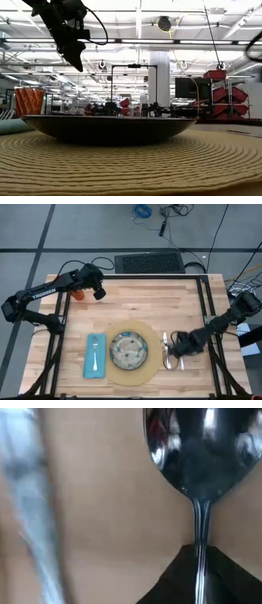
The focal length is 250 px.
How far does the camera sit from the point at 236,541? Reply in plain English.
Close to 10.0 centimetres.
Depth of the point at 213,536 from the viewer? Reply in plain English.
10.2 centimetres or so.
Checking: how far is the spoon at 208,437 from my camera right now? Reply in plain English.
8.2 centimetres.
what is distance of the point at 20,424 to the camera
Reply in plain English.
10.2 centimetres.
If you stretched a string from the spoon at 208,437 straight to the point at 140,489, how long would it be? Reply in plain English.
Looks like 3.4 centimetres.
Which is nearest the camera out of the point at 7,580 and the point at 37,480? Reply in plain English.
Should be the point at 37,480.
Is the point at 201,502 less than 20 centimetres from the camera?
Yep
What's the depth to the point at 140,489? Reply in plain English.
Roughly 10.2 centimetres.
